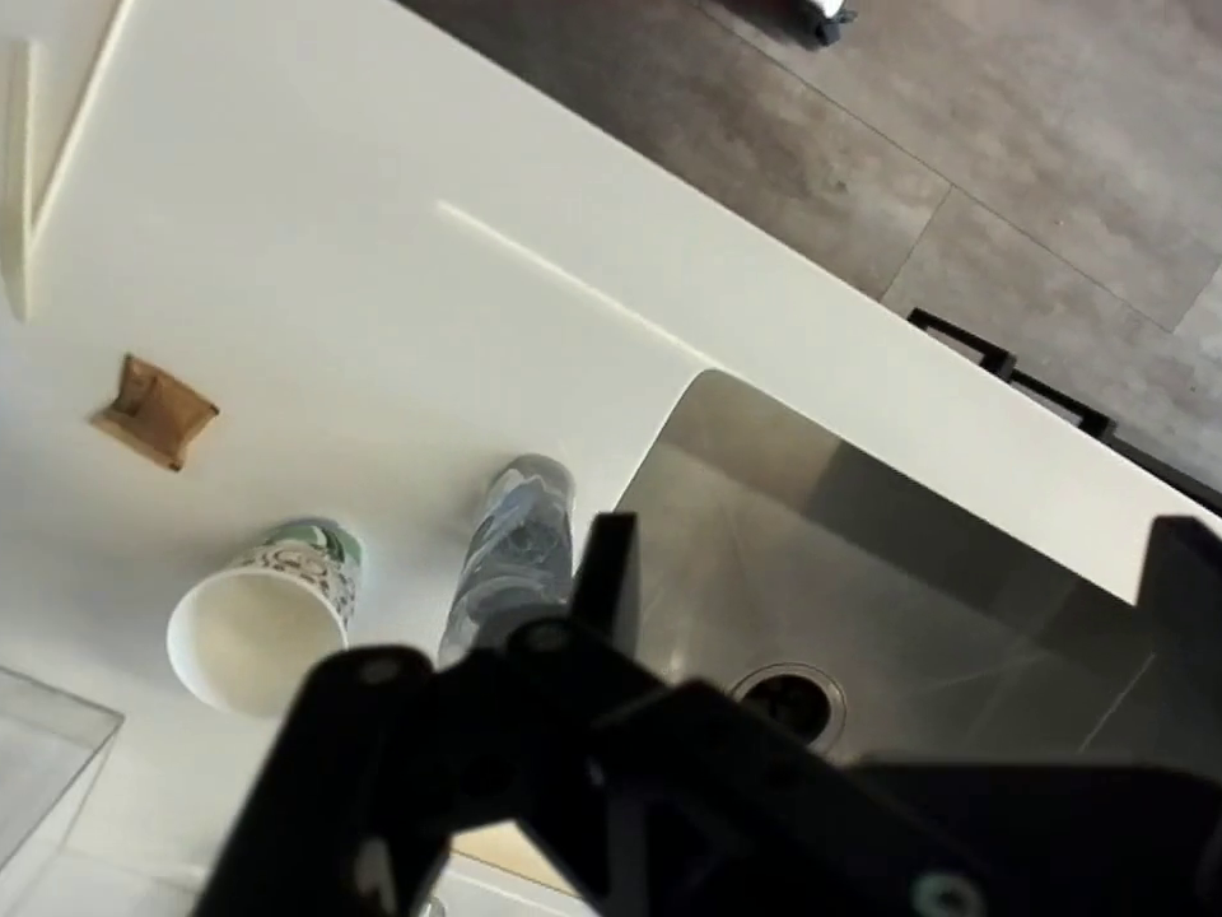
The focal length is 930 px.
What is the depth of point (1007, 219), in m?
1.47
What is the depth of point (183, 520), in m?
0.57
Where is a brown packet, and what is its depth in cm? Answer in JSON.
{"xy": [155, 414], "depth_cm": 54.4}
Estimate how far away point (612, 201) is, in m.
0.54
